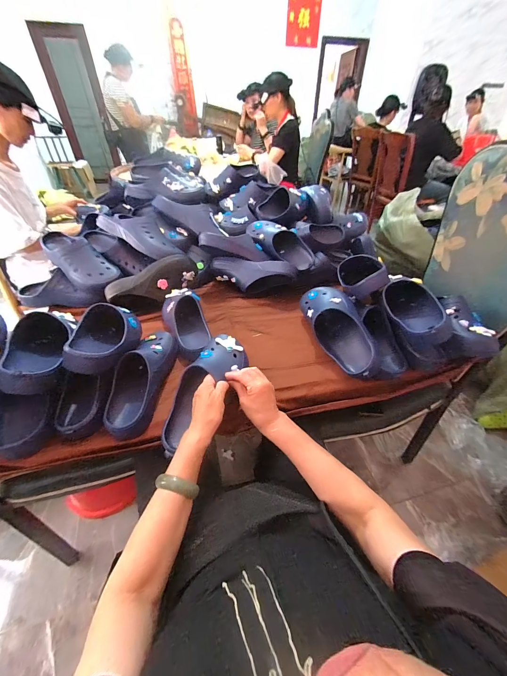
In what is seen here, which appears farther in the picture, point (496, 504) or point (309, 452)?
point (496, 504)

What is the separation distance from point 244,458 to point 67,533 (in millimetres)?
657

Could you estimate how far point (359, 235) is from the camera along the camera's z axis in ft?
3.723

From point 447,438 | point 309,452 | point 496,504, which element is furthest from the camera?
point 447,438

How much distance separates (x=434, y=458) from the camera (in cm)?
109.0

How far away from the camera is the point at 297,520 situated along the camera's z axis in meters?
0.371

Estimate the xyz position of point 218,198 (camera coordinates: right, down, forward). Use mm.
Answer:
(-144, -571, 1086)

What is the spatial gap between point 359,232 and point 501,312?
64.6 centimetres

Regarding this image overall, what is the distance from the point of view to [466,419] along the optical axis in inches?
48.02

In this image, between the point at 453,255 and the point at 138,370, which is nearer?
the point at 138,370

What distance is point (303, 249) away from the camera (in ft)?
2.905

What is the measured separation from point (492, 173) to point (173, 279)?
2.897ft

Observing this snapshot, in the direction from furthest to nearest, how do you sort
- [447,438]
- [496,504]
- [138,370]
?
[447,438] → [496,504] → [138,370]

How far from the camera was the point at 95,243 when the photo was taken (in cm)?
89.0

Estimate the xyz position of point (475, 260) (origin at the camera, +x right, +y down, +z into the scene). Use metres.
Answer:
(0.591, -0.205, 0.706)

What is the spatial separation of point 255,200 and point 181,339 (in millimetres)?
698

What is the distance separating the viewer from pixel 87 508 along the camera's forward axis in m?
0.917

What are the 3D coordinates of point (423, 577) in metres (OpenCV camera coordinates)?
(0.167, 0.235, 0.260)

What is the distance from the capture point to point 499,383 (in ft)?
3.804

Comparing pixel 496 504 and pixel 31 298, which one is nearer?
pixel 31 298

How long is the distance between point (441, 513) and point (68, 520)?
131.7 centimetres

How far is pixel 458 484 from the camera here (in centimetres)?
103.0

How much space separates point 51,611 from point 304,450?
93.2 cm
